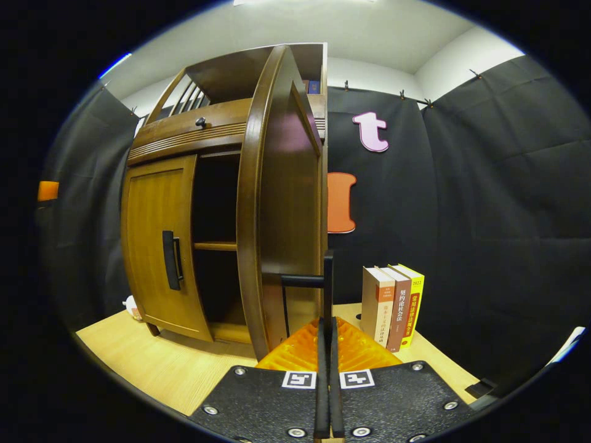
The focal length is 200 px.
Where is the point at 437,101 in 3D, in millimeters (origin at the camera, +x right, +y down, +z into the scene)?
(859, -903, 784)

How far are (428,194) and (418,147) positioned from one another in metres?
0.311

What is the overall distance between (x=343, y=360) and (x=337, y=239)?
2.778ft

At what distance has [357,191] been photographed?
0.896 metres

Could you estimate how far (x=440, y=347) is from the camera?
0.649 metres

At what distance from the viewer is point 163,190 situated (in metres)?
0.401

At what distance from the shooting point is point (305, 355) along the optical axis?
0.079 m

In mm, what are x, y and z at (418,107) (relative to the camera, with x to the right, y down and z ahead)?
(758, -867, 893)

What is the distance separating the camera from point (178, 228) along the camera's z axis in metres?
0.397

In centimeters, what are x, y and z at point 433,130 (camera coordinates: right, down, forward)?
(80.0, -63.9, 85.0)

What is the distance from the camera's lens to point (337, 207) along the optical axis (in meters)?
0.893

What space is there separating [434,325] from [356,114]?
56.52 inches

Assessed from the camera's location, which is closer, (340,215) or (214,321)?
(214,321)

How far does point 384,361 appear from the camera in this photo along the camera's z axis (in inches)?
2.51

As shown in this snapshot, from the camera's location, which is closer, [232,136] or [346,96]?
[232,136]

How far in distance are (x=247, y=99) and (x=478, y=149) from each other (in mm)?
982

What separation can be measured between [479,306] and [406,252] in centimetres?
51.1

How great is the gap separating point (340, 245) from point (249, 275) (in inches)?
32.35

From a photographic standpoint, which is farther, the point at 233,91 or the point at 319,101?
the point at 233,91

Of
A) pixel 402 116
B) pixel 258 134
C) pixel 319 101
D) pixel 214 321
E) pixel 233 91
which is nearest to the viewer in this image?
pixel 258 134

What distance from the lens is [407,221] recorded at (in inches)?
34.15

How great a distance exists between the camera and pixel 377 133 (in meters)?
0.895

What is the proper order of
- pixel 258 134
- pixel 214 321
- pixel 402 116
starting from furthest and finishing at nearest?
1. pixel 402 116
2. pixel 214 321
3. pixel 258 134
